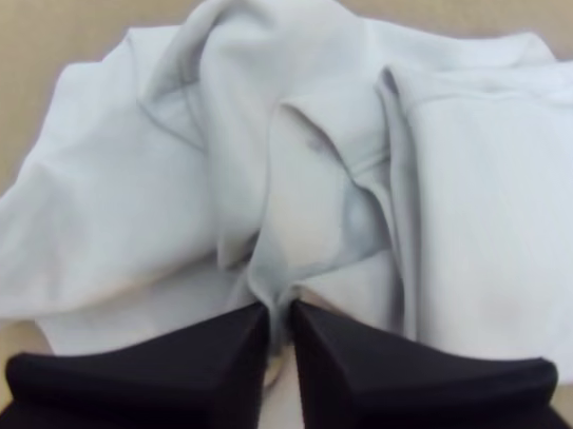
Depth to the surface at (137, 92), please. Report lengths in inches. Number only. 5.1
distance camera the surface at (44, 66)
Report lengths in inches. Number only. 5.3
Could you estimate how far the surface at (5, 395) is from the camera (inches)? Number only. 4.8
